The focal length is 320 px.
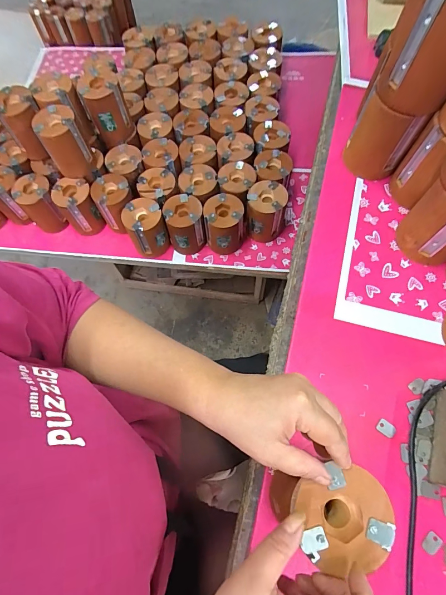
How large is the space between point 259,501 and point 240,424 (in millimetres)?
160

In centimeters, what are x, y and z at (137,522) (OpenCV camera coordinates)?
(-6.1, 16.1, 21.0)

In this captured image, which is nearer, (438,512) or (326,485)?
(326,485)

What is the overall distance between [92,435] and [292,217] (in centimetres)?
67.7

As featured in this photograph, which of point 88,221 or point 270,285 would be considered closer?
point 88,221

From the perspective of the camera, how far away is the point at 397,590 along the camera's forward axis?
0.284 metres

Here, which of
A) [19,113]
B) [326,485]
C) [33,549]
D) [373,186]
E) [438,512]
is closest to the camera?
[33,549]

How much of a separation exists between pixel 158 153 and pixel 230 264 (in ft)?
0.932

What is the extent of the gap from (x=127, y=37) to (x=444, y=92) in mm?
857

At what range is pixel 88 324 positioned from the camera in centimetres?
27.8

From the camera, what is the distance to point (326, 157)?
519 millimetres

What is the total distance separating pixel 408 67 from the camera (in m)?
0.377

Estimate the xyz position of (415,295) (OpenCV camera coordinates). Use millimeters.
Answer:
(247, 1, 419)

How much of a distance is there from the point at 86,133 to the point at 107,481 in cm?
77.2

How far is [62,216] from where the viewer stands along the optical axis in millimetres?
748

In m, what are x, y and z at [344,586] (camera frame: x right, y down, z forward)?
(0.086, 0.205, 0.206)

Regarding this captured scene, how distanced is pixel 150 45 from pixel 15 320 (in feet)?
3.151

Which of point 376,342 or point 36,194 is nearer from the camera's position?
point 376,342

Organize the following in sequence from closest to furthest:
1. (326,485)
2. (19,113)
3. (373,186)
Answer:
(326,485), (373,186), (19,113)

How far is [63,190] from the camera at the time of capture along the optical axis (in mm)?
694

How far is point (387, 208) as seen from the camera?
0.476 m

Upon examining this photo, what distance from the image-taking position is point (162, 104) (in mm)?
808

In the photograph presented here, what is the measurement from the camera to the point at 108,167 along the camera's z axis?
0.698m
